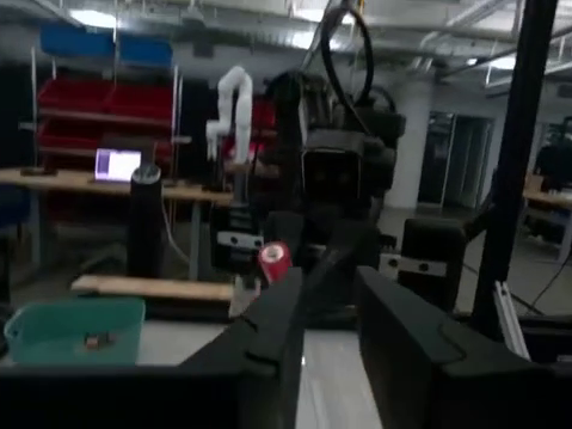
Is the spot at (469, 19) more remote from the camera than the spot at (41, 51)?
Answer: yep
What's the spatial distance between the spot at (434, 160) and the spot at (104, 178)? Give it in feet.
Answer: around 13.3 ft
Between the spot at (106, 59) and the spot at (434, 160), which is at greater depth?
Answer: the spot at (434, 160)
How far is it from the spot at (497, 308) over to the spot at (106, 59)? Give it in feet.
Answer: around 12.9 ft
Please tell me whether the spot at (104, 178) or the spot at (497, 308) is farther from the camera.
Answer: the spot at (104, 178)
